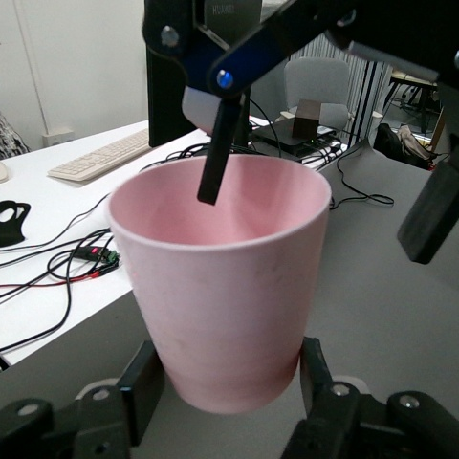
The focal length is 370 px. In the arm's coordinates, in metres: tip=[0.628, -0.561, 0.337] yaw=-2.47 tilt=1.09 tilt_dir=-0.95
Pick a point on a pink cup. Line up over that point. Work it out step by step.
Pink cup: pixel (221, 273)
Where the gripper would land: below the picture
Offset right in the picture ≈ -0.004 m
Offset up in the picture ≈ -0.034 m (as if seen from straight overhead; perspective puts the point's pixel above the landing spot)
Picture right, in the arm's axes = (cos(yaw), sin(yaw)) = (cos(-2.47), sin(-2.47)) = (-0.783, -0.622)
Picture up, in the arm's axes = (-sin(yaw), cos(yaw)) = (0.622, -0.783)
Move = offset right × picture right + offset up × picture up = -0.004 × (-0.783, -0.622) + (-0.034) × (0.622, -0.783) = (-0.018, 0.029) m
Goal = tip + move = (0.628, -0.561) + (-0.018, 0.029) = (0.610, -0.532) m
Distance to move = √((-0.018)² + 0.029²) = 0.034 m
Lined up before the move (within 0.02 m)? 0.034 ≥ 0.02, so no
